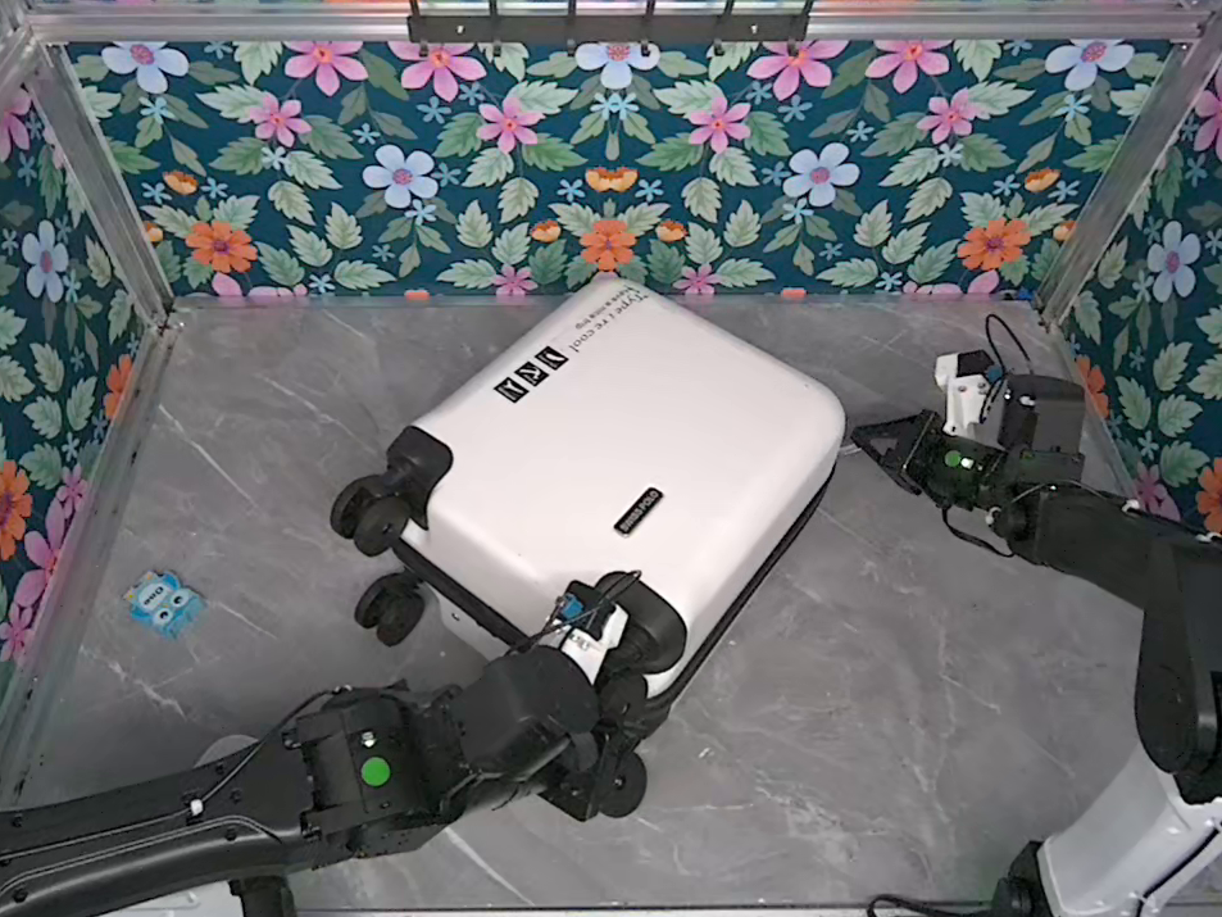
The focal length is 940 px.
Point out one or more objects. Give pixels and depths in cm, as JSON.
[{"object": "black hook rail", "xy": [472, 22], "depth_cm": 92.9}]
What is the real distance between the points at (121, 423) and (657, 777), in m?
0.766
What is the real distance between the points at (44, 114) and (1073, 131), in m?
1.138
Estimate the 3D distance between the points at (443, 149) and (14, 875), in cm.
83.2
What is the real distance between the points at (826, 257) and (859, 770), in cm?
63.1
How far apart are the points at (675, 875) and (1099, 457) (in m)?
0.719
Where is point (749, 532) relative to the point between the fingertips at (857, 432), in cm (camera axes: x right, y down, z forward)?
-14.6, 7.6, -17.2
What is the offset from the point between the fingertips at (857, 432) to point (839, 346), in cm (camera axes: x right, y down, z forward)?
4.9, -9.8, 22.5
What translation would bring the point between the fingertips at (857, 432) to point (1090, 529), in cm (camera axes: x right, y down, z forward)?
6.6, 5.3, -30.6
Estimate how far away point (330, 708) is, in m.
0.549
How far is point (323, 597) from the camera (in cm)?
96.3
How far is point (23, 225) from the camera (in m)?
0.979
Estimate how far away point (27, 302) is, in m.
0.999
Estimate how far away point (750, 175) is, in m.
1.117
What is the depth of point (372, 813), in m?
0.501
